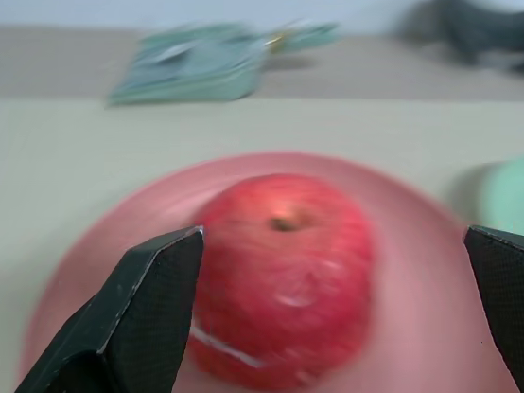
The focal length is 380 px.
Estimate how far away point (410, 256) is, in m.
0.195
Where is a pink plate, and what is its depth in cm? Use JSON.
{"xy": [103, 243], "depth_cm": 18.0}
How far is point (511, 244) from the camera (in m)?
0.080
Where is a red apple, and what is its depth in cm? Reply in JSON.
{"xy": [281, 276], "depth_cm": 11.3}
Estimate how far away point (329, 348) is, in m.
0.124
